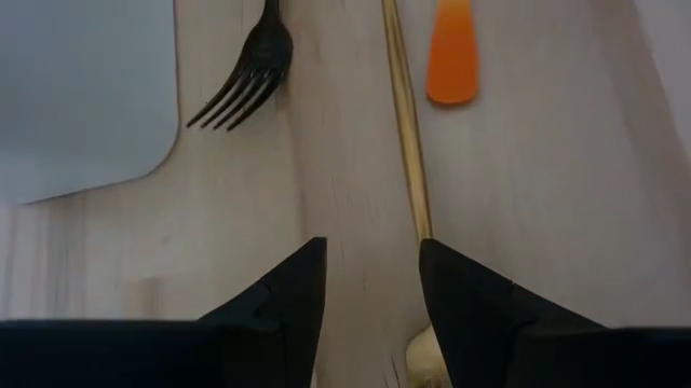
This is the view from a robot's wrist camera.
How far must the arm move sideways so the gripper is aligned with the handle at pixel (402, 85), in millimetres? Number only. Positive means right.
12

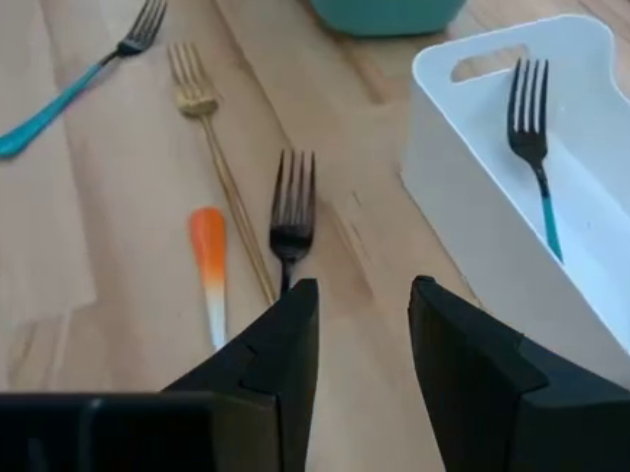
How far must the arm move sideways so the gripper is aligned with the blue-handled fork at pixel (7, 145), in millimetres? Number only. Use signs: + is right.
-216

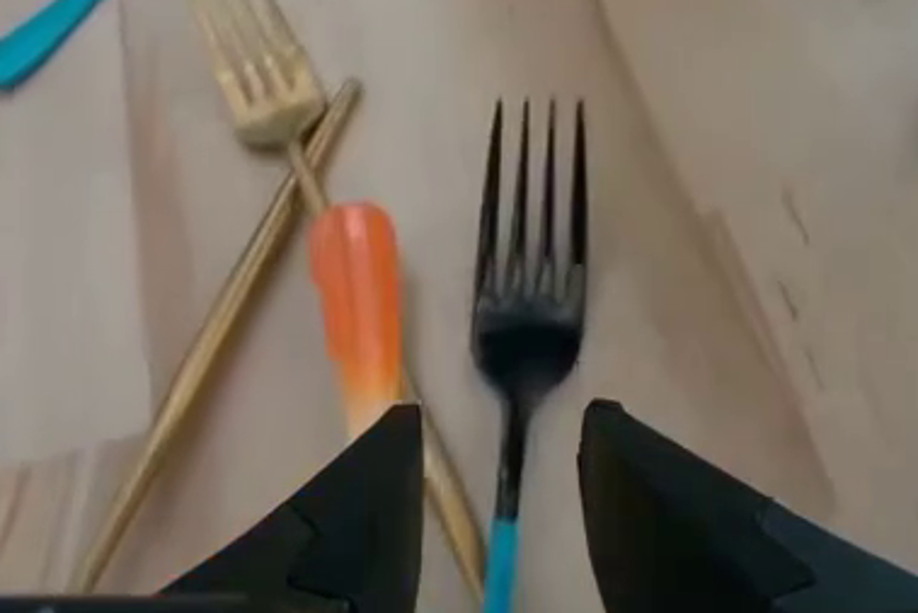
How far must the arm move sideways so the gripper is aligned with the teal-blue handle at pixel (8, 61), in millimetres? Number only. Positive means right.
-140

